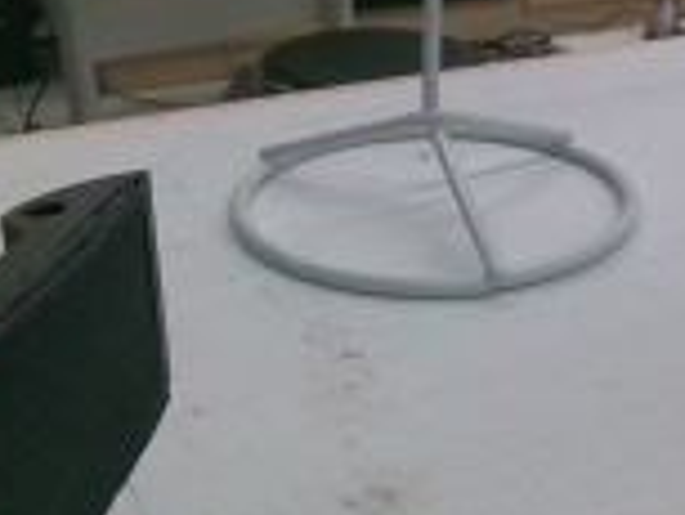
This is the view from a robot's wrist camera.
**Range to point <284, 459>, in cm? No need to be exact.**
22 cm.

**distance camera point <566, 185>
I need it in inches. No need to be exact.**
14 in.

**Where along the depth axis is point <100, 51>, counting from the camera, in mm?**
1870 mm.

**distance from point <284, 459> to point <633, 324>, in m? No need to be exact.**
0.10 m.

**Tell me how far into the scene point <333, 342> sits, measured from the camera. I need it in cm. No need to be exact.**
26 cm.

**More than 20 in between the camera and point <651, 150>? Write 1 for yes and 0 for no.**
0

